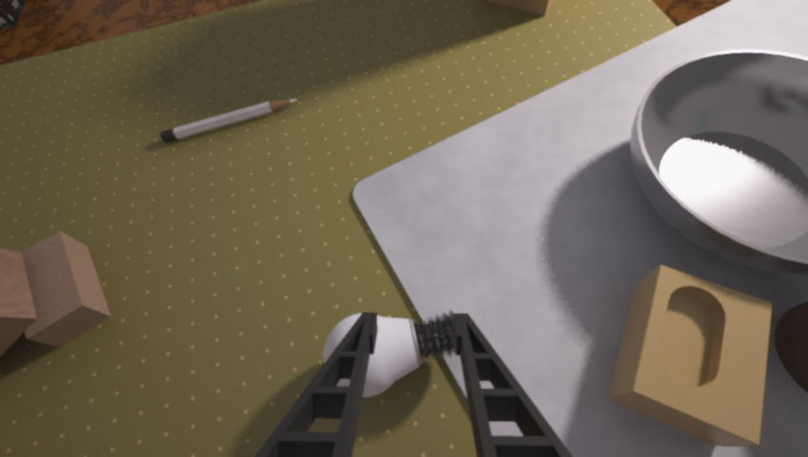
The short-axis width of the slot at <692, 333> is 2.7 cm.
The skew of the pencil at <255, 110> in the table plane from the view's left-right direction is 17 deg.
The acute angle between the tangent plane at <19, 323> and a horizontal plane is 90 deg.
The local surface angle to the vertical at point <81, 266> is 0 deg.
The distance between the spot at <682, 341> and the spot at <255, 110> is 34.1 cm.
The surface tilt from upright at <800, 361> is 0 deg.
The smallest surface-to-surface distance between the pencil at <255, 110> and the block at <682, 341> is 29.5 cm.
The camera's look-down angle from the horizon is 61 deg.
